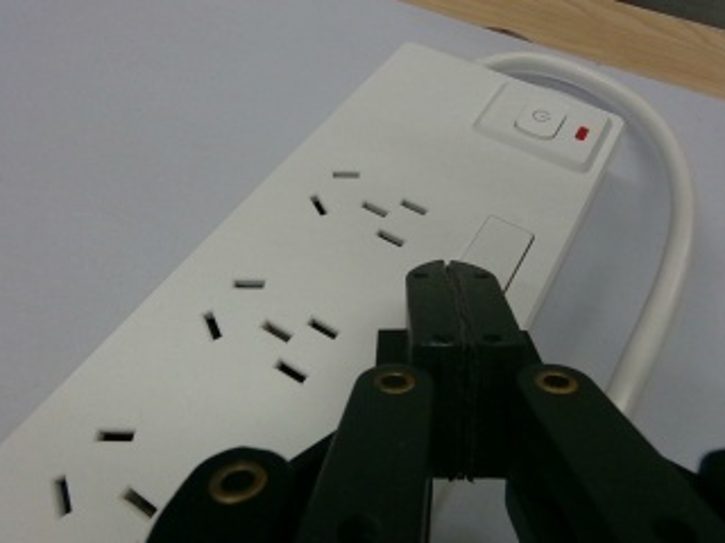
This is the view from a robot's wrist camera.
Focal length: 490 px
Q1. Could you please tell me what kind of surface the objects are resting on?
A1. They are resting on a plain, pale grey surface.

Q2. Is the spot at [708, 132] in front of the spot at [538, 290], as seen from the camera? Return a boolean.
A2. False

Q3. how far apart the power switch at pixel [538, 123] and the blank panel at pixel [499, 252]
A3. 52 mm

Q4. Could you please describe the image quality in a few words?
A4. Slightly soft and grainy

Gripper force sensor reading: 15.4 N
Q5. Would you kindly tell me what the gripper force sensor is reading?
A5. The gripper force sensor is reading 15.4 N.

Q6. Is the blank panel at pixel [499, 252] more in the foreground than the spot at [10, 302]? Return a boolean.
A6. True

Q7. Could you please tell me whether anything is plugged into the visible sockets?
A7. No, nothing is plugged into the visible sockets.

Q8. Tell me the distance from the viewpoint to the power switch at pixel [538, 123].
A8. 152 mm

